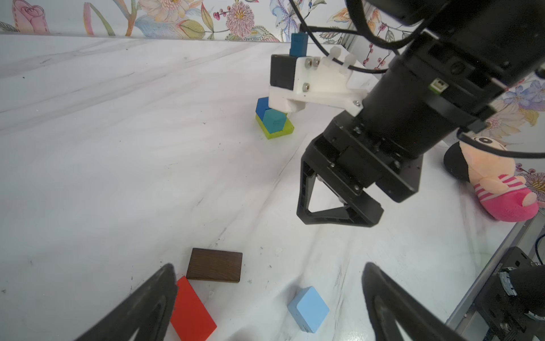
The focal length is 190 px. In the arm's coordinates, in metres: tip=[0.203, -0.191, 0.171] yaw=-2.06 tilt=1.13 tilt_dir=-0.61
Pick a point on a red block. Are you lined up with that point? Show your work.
Red block: pixel (194, 324)
Spot straight below the gripper: (232, 302)
Offset right in the image ≈ -0.038 m
Offset up in the image ≈ -0.019 m
Image right, in the arm's axes = (cos(yaw), sin(yaw)) = (cos(-2.06), sin(-2.06)) = (-0.470, -0.883)
Image up, in the arm's axes = (-sin(yaw), cos(yaw)) = (0.883, -0.470)
Move = offset right × image right + offset up × image up = -0.038 × (-0.470, -0.883) + (-0.019) × (0.883, -0.470) = (0.001, 0.042) m
New position = tip + move = (0.203, -0.191) + (0.001, 0.042) = (0.204, -0.149) m
Length of the move = √(0.001² + 0.042²) = 0.042 m
Lined up (within 0.02 m)? 0.042 ≥ 0.02, so no
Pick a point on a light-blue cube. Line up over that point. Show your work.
Light-blue cube: pixel (309, 309)
Spot straight below the gripper: (232, 302)
Offset right in the image ≈ 0.082 m
Offset up in the image ≈ -0.009 m
Image right, in the arm's axes = (cos(yaw), sin(yaw)) = (cos(-2.06), sin(-2.06)) = (-0.470, -0.883)
Image up, in the arm's axes = (-sin(yaw), cos(yaw)) = (0.883, -0.470)
Move = offset right × image right + offset up × image up = 0.082 × (-0.470, -0.883) + (-0.009) × (0.883, -0.470) = (-0.046, -0.068) m
New position = tip + move = (0.203, -0.191) + (-0.046, -0.068) = (0.157, -0.259) m
Length of the move = √((-0.046)² + (-0.068)²) = 0.082 m
Lined up to begin with (within 0.02 m)? 0.082 ≥ 0.02, so no
